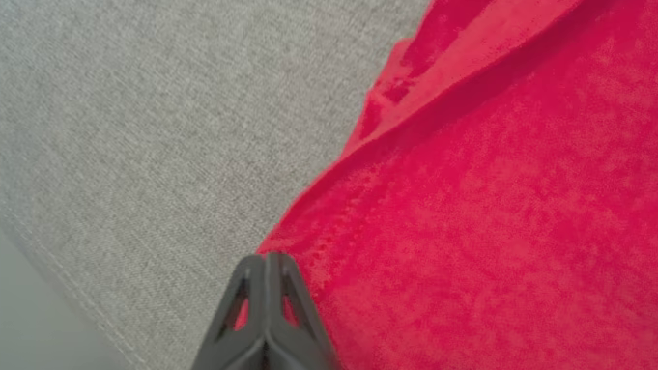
Seen from the camera, of point (x=81, y=30) and point (x=128, y=330) the further one is point (x=81, y=30).
The estimated depth of point (x=277, y=178) from the camera is 145 mm.
The z-distance from the camera to point (x=6, y=97) is 194 mm.
Looking at point (x=185, y=283) and point (x=82, y=142), the camera sits closer to point (x=185, y=283).
The estimated distance from point (x=277, y=178) to point (x=128, y=330) is 76 mm.
